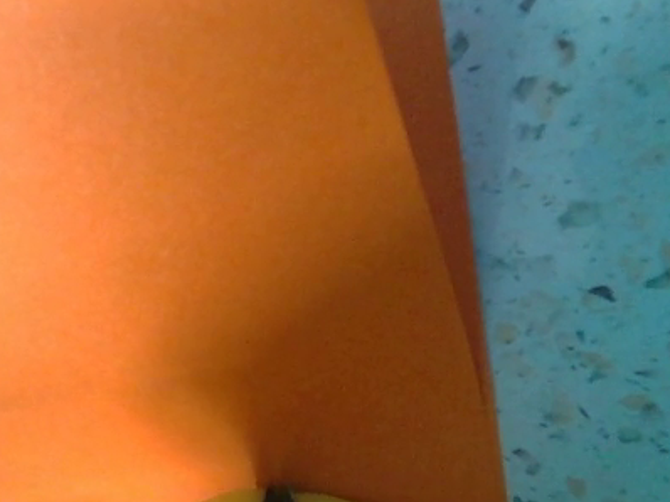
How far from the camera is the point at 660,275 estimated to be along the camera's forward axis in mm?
66

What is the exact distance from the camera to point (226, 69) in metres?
0.074

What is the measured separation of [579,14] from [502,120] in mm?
12

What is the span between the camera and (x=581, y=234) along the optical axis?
0.223 feet

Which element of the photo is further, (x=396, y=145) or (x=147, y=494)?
(x=147, y=494)

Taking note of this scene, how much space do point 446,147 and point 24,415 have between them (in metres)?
0.081

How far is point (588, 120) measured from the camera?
66 millimetres

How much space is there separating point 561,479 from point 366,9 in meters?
0.054

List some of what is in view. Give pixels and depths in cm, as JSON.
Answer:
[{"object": "paper", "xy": [103, 169], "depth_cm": 8.3}]

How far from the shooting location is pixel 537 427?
7.4 centimetres

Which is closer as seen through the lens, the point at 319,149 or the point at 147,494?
the point at 319,149

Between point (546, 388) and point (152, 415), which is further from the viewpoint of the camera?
point (152, 415)

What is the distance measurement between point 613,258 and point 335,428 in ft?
0.125

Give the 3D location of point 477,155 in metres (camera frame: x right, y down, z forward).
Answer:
(0.015, -0.010, 0.070)

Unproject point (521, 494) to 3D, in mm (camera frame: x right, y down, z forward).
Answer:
(21, 28, 76)

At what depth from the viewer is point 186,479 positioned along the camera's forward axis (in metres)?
0.095

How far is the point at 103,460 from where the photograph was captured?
101 millimetres

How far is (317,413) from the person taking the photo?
83 mm
